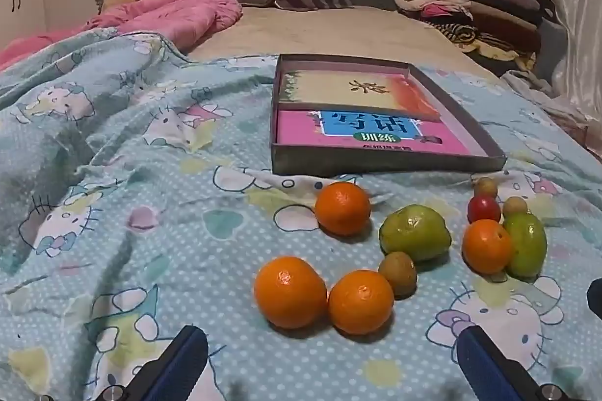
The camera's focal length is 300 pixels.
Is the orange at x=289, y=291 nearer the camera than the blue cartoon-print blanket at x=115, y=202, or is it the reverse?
orange
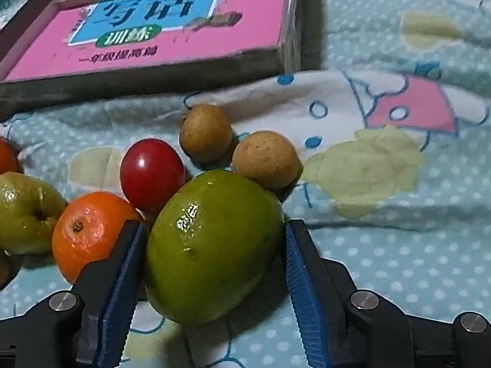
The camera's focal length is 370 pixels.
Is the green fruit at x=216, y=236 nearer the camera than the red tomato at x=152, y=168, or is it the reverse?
green fruit
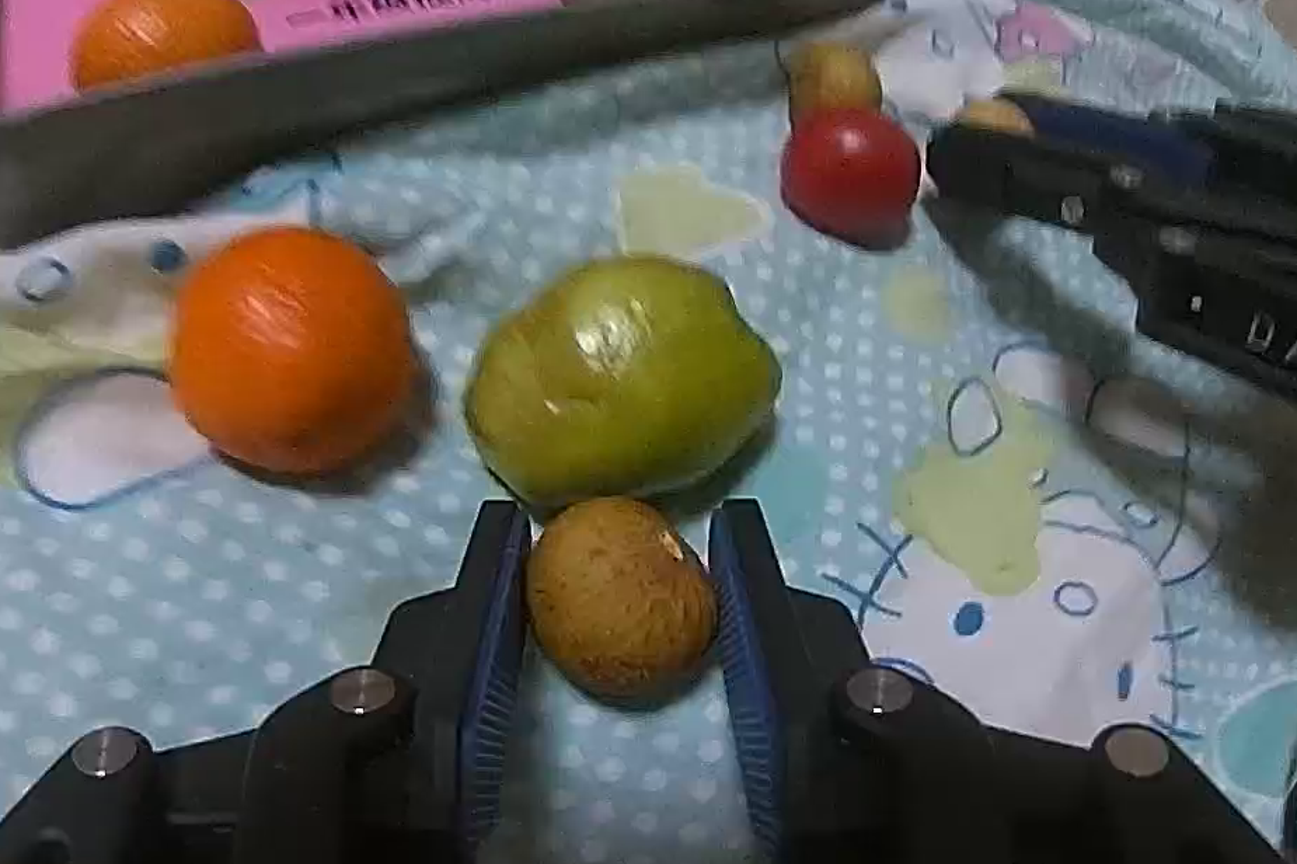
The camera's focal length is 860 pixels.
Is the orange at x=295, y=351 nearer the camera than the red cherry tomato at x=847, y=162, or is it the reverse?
orange
